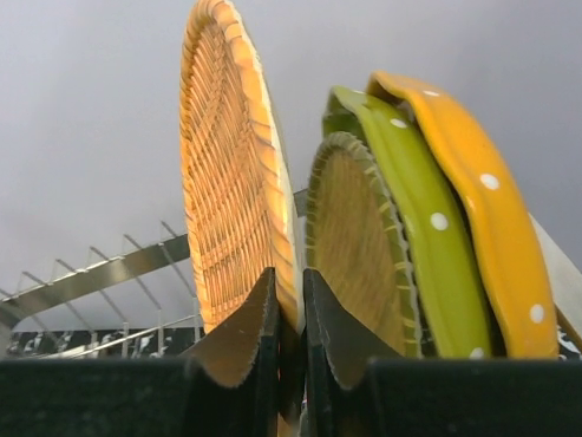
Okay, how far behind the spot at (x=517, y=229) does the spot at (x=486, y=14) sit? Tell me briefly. The spot at (x=486, y=14) sits 18.2 cm further back.
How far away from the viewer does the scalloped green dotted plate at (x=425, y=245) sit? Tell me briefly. Maybe 15.6 cm.
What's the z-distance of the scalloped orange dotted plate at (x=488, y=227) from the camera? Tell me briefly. The depth is 15.2 cm.
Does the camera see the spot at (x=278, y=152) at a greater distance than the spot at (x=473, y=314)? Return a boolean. false
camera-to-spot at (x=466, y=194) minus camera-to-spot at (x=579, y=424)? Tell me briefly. Looks like 12.4 cm.
